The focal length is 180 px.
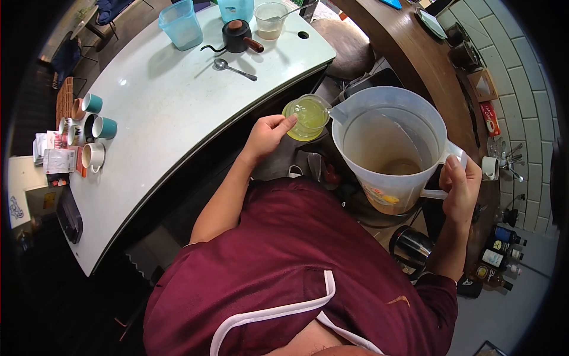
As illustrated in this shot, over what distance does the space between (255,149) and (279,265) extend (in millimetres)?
223

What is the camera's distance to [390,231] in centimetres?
73.4

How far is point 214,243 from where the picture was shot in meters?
0.23

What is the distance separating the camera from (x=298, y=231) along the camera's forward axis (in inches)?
10.25

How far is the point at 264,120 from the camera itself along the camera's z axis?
342mm

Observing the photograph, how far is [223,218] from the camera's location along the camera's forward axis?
12.96 inches

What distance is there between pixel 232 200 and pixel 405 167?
0.38m

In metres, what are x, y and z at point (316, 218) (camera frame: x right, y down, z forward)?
(0.051, 0.060, 0.308)

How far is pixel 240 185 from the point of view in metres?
0.35

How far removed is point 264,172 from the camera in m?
1.43

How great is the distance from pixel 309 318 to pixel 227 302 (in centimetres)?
7.8

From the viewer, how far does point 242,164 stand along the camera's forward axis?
0.34m

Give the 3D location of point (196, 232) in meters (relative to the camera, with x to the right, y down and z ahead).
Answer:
(-0.190, 0.103, 0.339)

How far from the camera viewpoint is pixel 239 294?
15.1cm

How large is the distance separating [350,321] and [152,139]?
0.57 m

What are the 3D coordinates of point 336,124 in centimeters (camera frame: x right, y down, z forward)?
(7.6, -9.1, 26.5)
